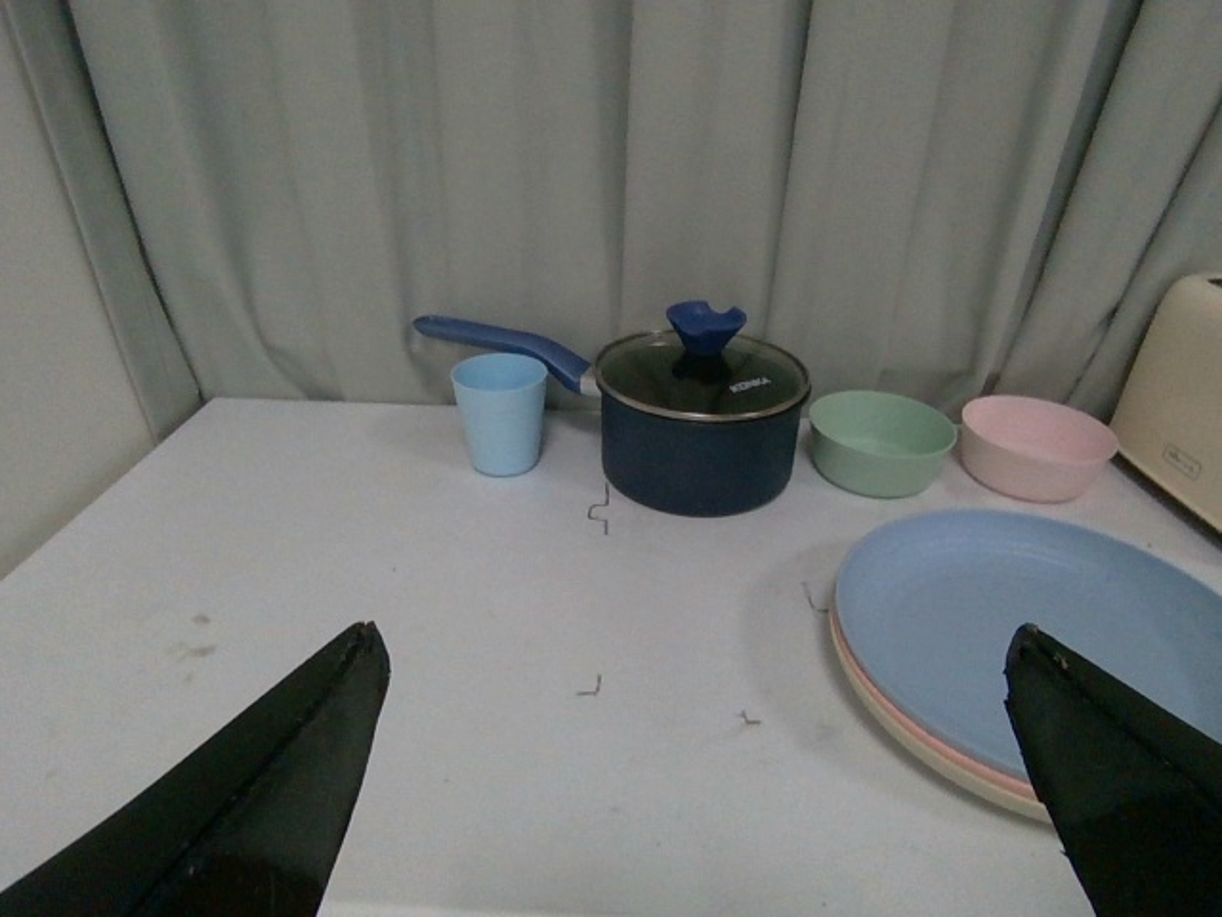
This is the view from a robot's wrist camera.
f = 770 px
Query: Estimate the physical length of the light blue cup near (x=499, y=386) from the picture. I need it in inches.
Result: 4 inches
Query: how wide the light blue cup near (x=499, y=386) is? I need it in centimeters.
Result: 6 centimeters
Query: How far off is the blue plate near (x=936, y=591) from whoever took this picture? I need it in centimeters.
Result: 50 centimeters
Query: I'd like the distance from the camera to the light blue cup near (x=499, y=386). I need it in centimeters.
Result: 64 centimeters
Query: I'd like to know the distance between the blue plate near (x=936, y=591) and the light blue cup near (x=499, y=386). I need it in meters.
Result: 0.37 meters
